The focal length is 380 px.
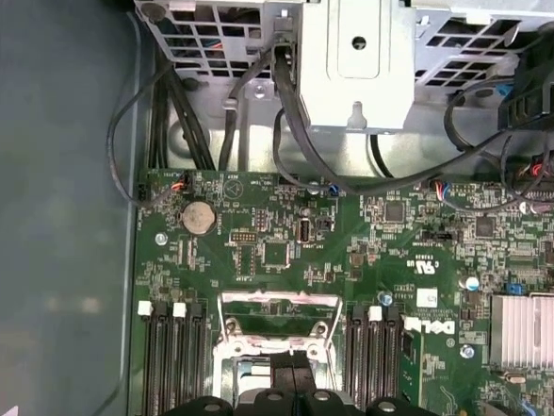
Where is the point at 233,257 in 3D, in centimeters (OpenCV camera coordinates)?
(-2.7, 3.1, 23.3)

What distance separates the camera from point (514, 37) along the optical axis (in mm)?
174

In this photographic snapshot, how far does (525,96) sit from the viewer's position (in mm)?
179

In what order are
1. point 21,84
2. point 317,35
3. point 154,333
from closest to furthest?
1. point 21,84
2. point 317,35
3. point 154,333

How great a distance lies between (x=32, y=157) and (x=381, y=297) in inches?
7.82

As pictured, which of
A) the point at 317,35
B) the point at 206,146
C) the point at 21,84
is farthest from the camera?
the point at 206,146

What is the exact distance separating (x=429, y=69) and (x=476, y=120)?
6.1 cm

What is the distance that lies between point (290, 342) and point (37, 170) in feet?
0.520

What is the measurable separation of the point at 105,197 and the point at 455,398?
9.49 inches

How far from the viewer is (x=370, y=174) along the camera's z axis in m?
0.251

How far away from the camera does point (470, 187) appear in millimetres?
239

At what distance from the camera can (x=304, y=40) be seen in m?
0.158

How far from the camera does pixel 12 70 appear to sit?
0.124 metres

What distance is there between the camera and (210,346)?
0.752 ft

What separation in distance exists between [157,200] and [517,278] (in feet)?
0.752

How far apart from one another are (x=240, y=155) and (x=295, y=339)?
12.2cm

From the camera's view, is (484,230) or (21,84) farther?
(484,230)

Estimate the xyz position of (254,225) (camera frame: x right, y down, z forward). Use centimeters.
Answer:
(-1.4, 1.1, 23.5)

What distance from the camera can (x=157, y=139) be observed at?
0.816 ft

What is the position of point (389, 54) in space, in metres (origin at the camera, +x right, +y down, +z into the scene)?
(0.047, -0.064, 0.158)

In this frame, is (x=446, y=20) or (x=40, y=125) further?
(x=446, y=20)

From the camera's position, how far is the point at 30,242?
13.5 centimetres
